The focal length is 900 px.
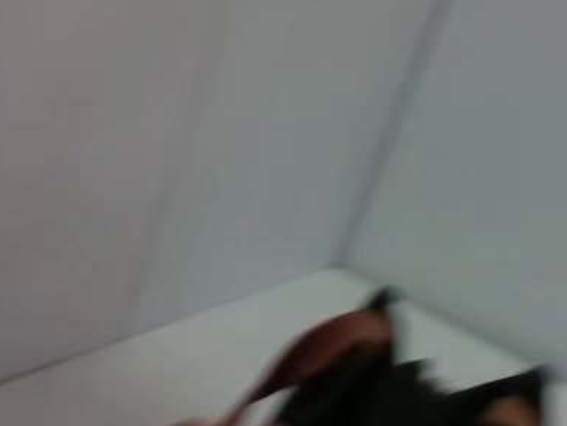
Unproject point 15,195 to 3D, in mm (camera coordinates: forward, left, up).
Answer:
(560, 162, 10)

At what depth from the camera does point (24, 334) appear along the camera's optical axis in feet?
2.018

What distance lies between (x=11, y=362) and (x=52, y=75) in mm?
200

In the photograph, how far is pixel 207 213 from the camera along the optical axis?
0.772 m

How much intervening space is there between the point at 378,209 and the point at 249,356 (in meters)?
0.332

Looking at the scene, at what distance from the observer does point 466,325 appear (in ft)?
3.340

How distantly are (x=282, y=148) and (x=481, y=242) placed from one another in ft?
0.938

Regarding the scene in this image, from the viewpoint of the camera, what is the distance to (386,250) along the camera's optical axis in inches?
41.21

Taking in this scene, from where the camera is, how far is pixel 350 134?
95.0 cm

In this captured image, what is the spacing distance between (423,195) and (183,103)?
418mm

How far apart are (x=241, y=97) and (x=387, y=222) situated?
35.5 cm

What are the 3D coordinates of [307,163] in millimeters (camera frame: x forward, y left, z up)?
(892, -23, 49)

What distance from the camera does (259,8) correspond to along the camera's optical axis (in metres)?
0.699

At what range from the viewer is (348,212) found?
1036 millimetres

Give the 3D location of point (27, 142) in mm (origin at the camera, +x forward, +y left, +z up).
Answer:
(550, 152, 42)

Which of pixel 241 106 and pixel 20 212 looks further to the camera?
pixel 241 106

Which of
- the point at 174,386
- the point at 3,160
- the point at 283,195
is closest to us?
the point at 3,160

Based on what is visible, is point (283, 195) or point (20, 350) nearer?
point (20, 350)

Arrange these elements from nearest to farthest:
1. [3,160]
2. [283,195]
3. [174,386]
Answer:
[3,160]
[174,386]
[283,195]

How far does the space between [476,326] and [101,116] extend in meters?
0.566

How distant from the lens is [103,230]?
2.136 feet

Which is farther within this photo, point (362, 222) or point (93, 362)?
point (362, 222)

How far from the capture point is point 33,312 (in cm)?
61.3
